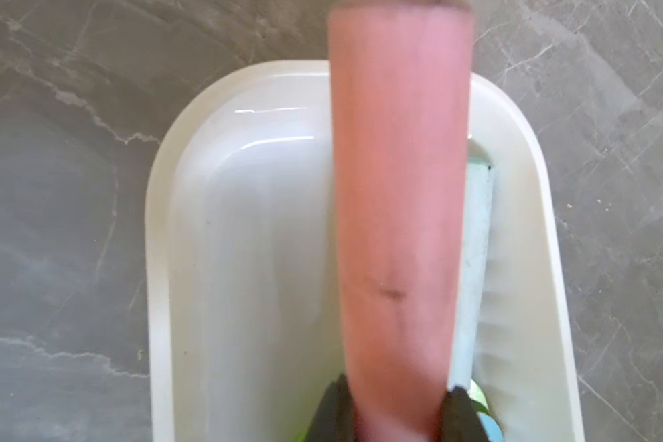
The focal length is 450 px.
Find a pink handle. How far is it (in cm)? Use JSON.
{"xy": [400, 33], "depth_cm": 6.1}
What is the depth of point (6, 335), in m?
0.167
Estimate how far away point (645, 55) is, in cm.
35.7
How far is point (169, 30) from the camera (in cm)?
20.6
